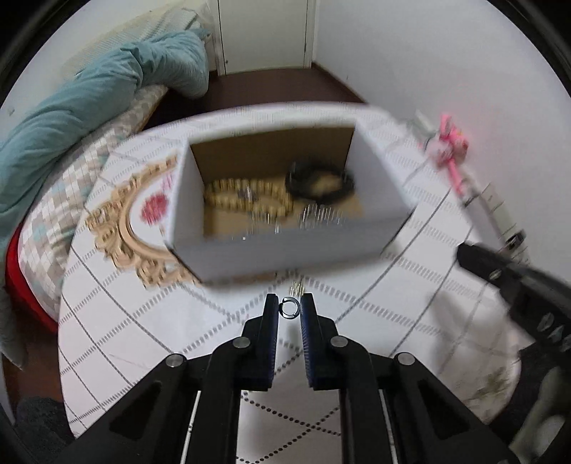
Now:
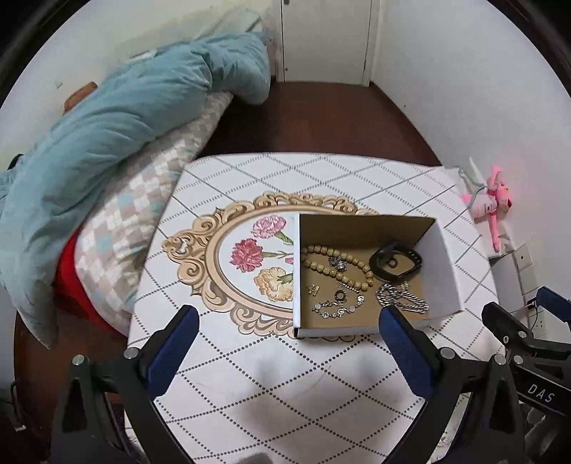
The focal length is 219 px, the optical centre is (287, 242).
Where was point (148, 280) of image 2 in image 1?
[73, 256]
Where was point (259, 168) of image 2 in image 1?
[176, 131]
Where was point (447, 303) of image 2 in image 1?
[393, 209]
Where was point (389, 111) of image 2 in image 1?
[332, 86]
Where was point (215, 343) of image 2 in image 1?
[123, 305]
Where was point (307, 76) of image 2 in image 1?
[248, 66]
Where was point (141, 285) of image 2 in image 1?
[68, 264]
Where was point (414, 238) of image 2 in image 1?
[340, 156]
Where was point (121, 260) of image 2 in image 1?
[53, 244]
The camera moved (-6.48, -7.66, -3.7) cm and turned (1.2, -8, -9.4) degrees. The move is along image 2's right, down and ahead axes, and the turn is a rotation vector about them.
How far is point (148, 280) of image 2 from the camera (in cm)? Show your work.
Same point in image 1: (73, 256)
Lens distortion: too large to triangulate
Depth ≈ 26.4 cm
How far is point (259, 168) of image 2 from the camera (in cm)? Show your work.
Same point in image 1: (176, 131)
Lens distortion: too large to triangulate
Depth ≈ 37.1 cm
